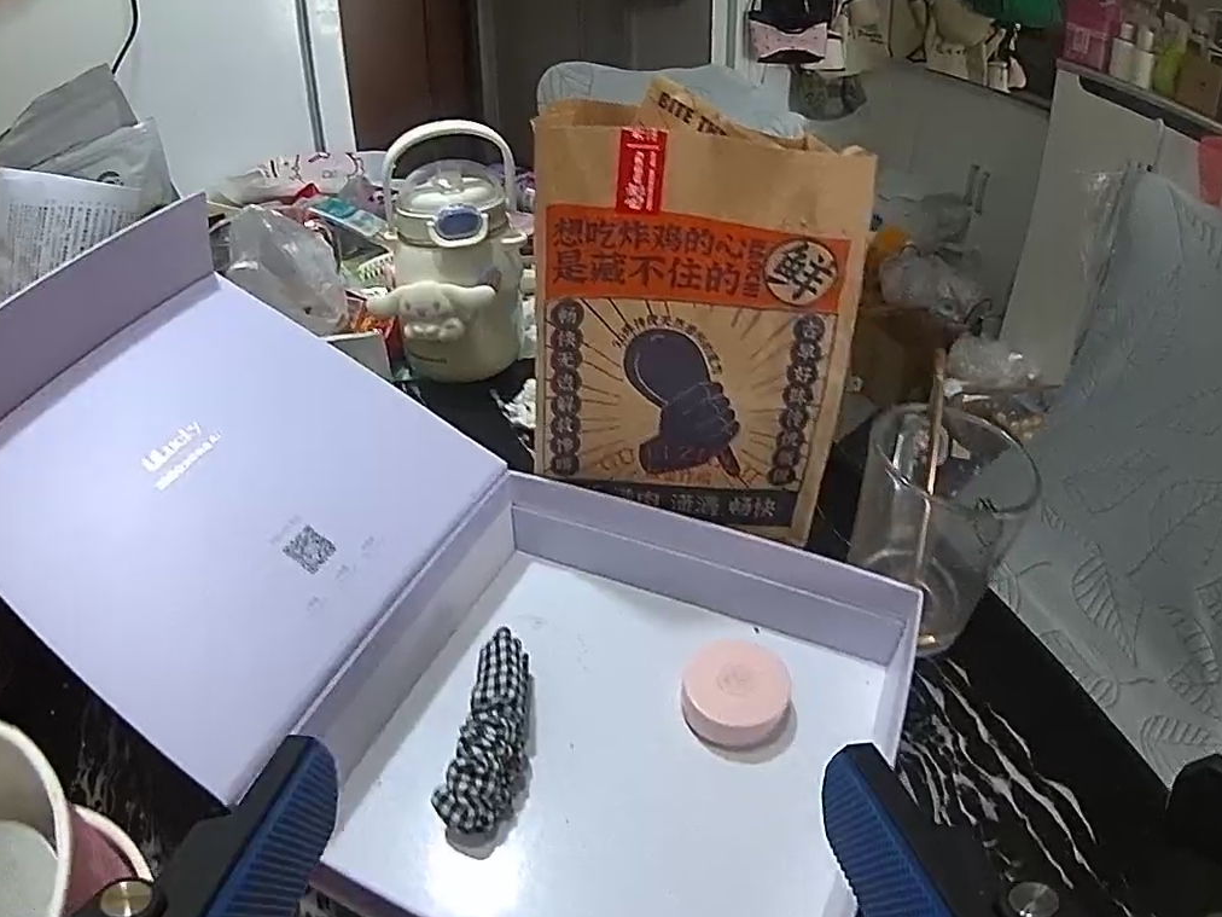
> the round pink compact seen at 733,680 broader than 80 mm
no
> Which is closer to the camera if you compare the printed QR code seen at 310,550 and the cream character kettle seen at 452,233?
the printed QR code
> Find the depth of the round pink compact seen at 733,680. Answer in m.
0.326 m
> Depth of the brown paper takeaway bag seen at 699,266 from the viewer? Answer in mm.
306 mm
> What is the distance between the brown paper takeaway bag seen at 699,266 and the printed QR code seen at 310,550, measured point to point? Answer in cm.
21.2 cm
